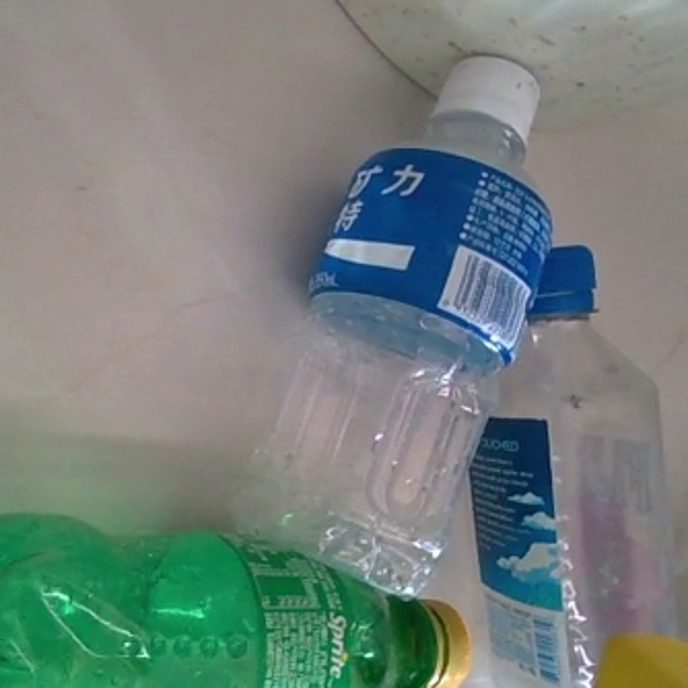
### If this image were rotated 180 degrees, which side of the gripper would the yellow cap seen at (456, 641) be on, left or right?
left

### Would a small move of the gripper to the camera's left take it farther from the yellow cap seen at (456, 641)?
yes

